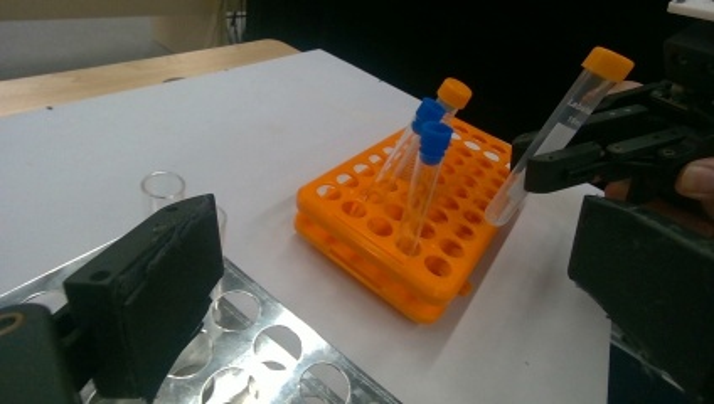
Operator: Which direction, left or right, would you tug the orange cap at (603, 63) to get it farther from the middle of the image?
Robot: right
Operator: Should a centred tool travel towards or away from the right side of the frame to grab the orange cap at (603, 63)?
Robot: towards
